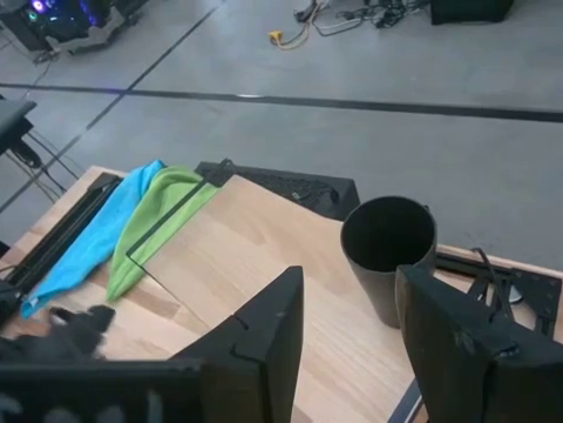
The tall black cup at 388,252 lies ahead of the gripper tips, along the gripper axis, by 24cm.
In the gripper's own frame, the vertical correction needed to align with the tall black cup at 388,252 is 11cm down.
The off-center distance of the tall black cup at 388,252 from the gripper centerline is 6cm right.
